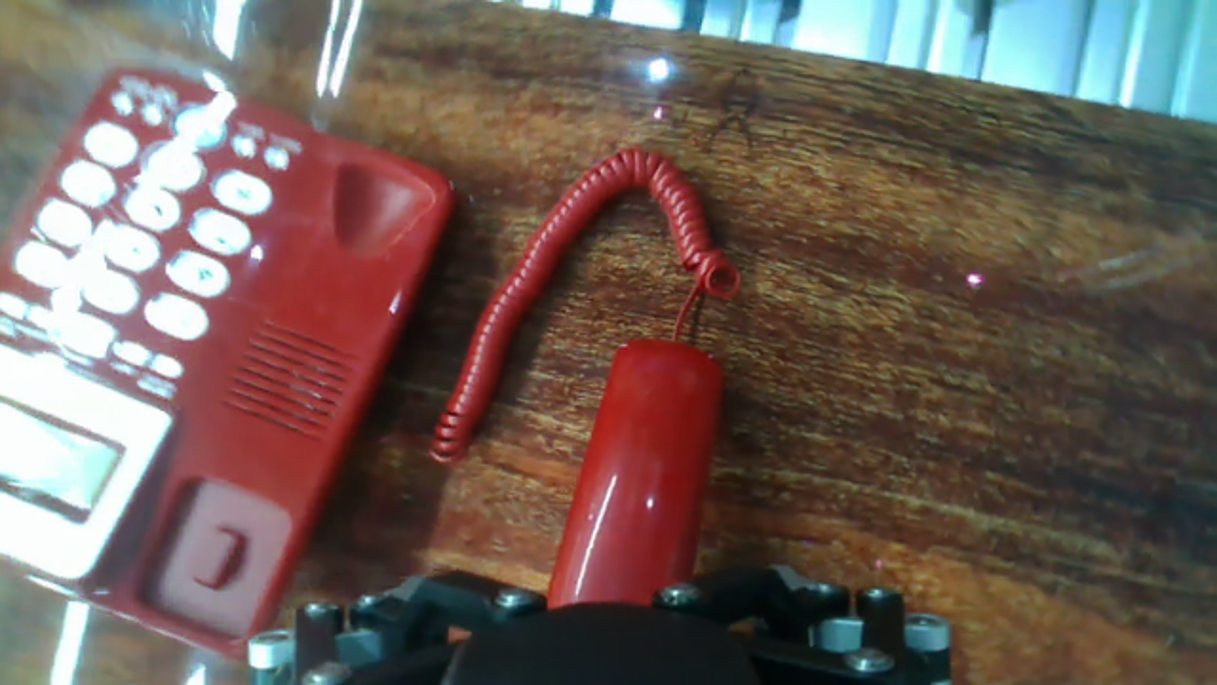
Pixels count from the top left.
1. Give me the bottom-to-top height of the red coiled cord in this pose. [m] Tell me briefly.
It's 0.016 m tall.
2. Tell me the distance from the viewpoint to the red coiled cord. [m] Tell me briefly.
Approximately 0.355 m.
